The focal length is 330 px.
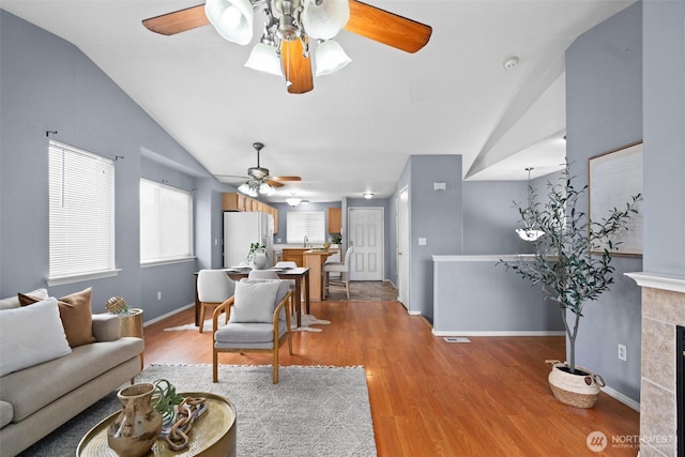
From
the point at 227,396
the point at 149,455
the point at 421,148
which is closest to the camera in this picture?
the point at 149,455

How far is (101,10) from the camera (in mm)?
2594

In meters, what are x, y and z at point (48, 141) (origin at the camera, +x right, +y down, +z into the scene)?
(-2.58, -0.76, 2.86)

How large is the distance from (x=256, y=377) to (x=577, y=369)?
2.56 meters

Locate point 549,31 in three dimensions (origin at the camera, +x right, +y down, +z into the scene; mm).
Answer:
(1739, -1654, 2738)

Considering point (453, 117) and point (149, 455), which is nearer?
point (149, 455)

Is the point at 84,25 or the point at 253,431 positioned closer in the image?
the point at 253,431

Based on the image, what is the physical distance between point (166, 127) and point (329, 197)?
4805 millimetres

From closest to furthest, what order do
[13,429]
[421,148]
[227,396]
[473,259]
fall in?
[13,429] → [227,396] → [473,259] → [421,148]

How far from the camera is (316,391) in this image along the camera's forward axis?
8.36ft

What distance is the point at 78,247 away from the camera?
3291 mm

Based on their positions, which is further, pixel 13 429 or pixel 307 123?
pixel 307 123

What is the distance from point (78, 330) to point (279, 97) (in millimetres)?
2863

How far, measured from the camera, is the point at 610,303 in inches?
99.9

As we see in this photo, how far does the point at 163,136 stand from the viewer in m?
4.49

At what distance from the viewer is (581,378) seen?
2.35 metres

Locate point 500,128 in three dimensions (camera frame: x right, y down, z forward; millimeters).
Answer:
(2117, -1335, 4371)

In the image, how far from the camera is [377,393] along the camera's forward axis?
8.39ft

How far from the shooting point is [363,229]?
29.2 feet

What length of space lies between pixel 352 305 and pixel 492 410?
11.5 ft

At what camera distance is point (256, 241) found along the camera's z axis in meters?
6.48

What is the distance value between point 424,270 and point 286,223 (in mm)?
5548

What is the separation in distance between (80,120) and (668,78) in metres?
4.51
